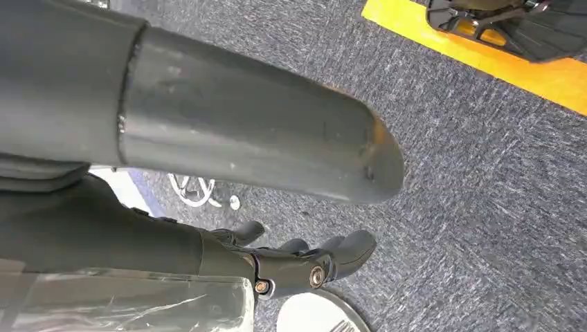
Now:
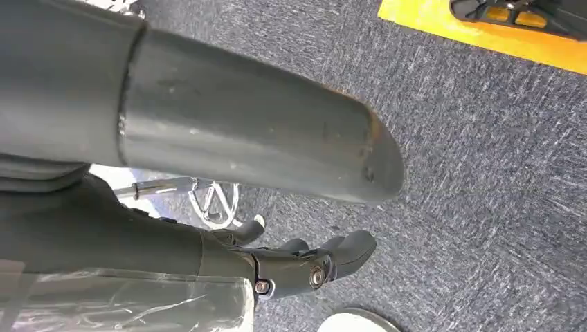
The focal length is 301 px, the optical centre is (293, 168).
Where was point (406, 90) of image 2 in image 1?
[381, 89]
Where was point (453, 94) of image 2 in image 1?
[422, 98]
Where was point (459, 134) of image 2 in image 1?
[423, 136]
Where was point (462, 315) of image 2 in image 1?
[410, 300]
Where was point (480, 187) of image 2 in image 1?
[436, 186]
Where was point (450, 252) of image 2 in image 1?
[405, 243]
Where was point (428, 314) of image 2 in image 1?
[381, 297]
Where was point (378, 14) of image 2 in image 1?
[362, 14]
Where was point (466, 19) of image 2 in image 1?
[439, 28]
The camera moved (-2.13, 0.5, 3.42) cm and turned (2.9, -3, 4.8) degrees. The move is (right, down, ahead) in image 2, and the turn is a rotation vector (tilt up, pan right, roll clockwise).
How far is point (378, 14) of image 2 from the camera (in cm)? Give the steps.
Match in image 1: (362, 14)
Lens distortion: small
With the camera's turn undone = (362, 14) rotated by (-2.9, 3, -4.8) degrees = (364, 25)
Shift in x = 364 - 378 = -14 px
Pixels from centre = 364 - 293 = 71 px
Depth = (focal length * move right - pixels from centre * move ahead) / shift = (301 * (-2.13) - 71 * 3.42) / (-14) = (-641.13 - 242.82) / (-14) = -883.95 / (-14) = 63.1 cm
